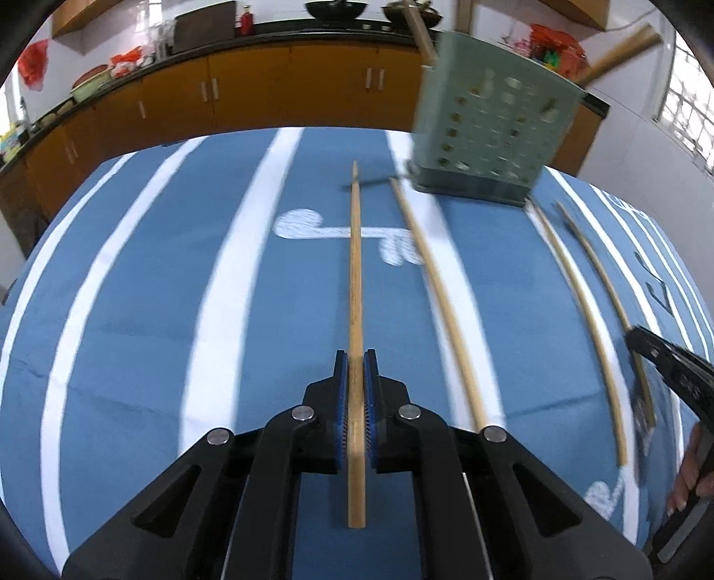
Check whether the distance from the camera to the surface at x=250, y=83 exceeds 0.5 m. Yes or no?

Yes.

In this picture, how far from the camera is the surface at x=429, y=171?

21.7 cm.

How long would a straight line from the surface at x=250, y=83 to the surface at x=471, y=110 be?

124.4 cm.

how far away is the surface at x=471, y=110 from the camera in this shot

16.4 cm.

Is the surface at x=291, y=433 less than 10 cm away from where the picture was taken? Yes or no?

Yes.

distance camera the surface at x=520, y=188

22.5 cm.

